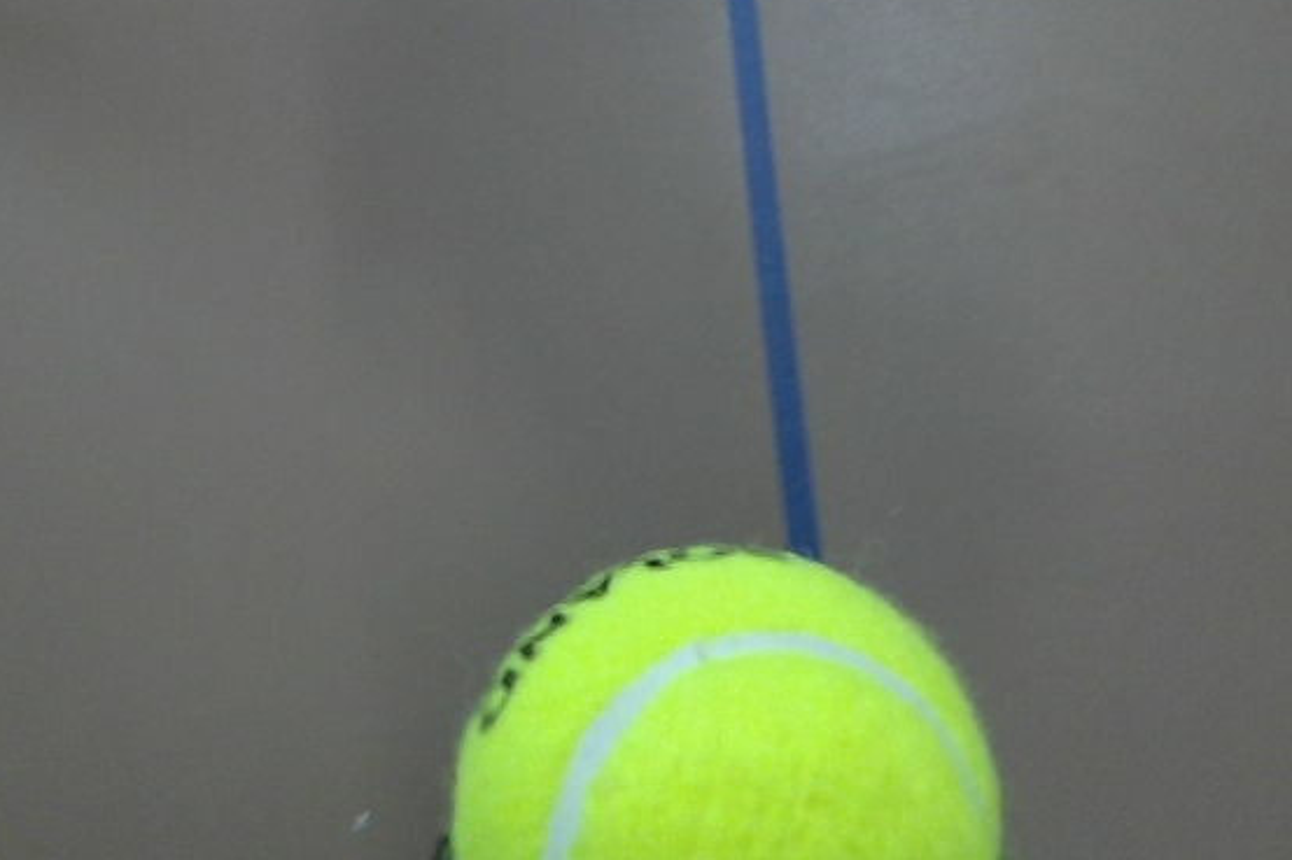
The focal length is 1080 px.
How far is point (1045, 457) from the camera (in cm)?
32.9
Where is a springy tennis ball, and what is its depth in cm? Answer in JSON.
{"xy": [719, 702], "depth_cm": 13.8}
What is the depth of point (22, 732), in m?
0.355
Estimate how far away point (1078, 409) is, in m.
0.331
